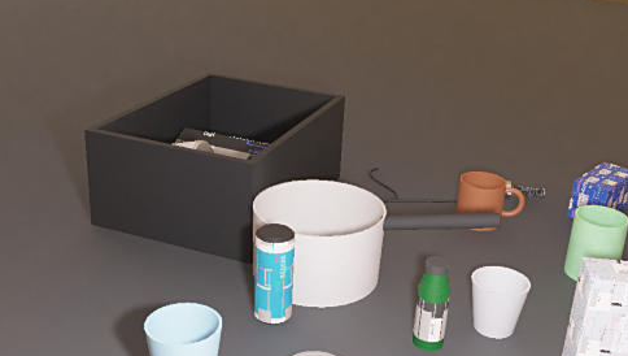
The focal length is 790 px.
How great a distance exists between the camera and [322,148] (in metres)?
1.46

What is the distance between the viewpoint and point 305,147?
4.500 feet

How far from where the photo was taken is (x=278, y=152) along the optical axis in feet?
4.14

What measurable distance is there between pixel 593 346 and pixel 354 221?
0.47m

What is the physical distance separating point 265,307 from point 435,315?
23.2 centimetres

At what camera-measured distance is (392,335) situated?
1.08 meters

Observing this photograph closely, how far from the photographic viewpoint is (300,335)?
3.510 feet

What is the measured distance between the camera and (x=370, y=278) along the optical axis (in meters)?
1.17

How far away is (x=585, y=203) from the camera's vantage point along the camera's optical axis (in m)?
1.43

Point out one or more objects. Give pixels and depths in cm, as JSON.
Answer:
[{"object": "bottle", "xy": [432, 305], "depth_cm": 102.2}, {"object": "box", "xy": [603, 189], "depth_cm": 140.3}, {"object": "mug", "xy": [484, 196], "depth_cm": 136.5}]

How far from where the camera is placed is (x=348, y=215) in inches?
50.31

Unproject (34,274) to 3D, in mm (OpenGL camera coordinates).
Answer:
(-416, -144, -1186)

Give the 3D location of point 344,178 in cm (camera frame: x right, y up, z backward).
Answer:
(6.2, -0.1, -157.9)
